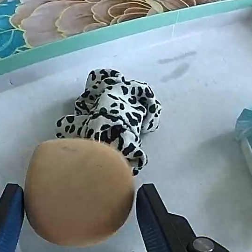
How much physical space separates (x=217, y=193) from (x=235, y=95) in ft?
0.261

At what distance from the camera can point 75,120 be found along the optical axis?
0.496ft

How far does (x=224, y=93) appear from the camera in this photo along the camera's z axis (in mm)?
210

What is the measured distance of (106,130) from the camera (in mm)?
141

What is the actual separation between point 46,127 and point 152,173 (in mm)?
75

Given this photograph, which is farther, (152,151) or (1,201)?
(152,151)

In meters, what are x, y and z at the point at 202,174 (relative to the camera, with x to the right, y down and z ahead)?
(0.049, 0.031, 0.176)

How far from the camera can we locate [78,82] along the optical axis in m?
0.202

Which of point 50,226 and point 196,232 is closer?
point 50,226

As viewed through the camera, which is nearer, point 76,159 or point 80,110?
point 76,159

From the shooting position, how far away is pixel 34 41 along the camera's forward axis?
0.224m

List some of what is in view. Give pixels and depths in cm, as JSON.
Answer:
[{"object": "shallow tray", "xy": [172, 21], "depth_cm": 21.7}, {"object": "tan sponge puff", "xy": [79, 197], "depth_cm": 10.9}, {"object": "leopard-print scrunchie", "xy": [112, 115], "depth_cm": 14.2}]

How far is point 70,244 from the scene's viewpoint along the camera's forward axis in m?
0.112

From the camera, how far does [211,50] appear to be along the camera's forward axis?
231 mm

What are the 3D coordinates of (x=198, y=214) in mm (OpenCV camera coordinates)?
(45, 53, 164)

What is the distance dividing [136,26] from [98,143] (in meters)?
0.120

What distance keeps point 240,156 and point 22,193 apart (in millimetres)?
142

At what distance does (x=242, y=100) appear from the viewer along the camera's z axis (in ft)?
0.683
